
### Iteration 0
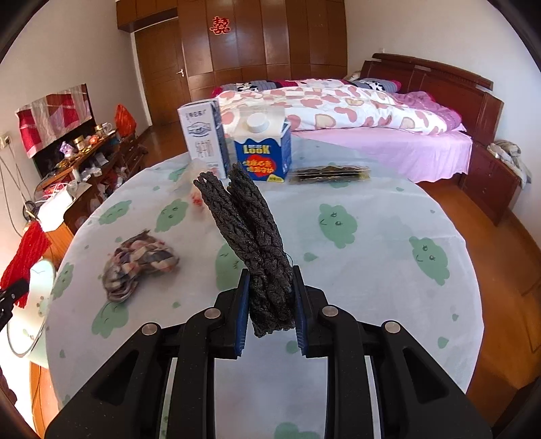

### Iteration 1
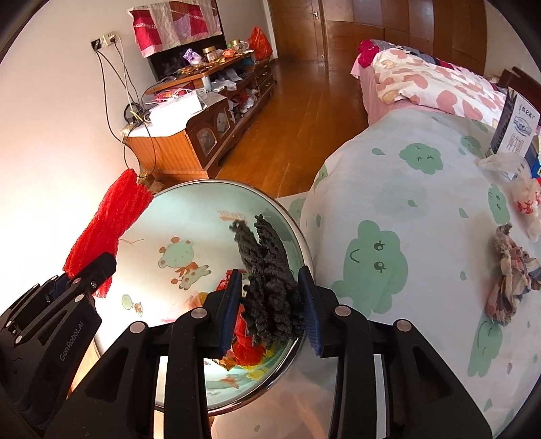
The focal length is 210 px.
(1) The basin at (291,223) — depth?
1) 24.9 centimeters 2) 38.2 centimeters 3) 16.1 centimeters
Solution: 3) 16.1 centimeters
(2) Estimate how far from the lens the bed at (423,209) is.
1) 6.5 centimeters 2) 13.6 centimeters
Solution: 2) 13.6 centimeters
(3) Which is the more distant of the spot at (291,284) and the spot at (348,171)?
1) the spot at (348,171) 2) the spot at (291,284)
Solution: 1) the spot at (348,171)
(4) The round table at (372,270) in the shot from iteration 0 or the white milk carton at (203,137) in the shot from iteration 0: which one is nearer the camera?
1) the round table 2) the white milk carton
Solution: 1) the round table
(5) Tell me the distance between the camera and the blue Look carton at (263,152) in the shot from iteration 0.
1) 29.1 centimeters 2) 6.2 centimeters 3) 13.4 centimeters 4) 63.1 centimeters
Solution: 1) 29.1 centimeters
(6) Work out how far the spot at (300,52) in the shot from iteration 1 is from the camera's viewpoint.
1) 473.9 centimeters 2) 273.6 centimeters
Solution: 2) 273.6 centimeters
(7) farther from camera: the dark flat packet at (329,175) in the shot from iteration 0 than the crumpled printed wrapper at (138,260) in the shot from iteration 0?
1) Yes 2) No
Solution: 1) Yes
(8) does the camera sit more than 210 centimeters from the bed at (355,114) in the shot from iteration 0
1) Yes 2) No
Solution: 2) No
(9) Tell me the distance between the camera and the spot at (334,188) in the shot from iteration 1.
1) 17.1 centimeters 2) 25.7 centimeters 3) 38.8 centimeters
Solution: 1) 17.1 centimeters
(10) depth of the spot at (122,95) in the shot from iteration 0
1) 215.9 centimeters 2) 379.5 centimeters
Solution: 1) 215.9 centimeters
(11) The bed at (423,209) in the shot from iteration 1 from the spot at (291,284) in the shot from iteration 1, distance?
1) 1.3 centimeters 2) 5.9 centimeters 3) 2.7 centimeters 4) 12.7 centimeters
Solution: 4) 12.7 centimeters
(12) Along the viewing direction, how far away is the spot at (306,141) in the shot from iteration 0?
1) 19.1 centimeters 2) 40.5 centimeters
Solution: 2) 40.5 centimeters
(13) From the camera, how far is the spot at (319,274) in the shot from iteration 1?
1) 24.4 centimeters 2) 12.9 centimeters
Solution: 2) 12.9 centimeters
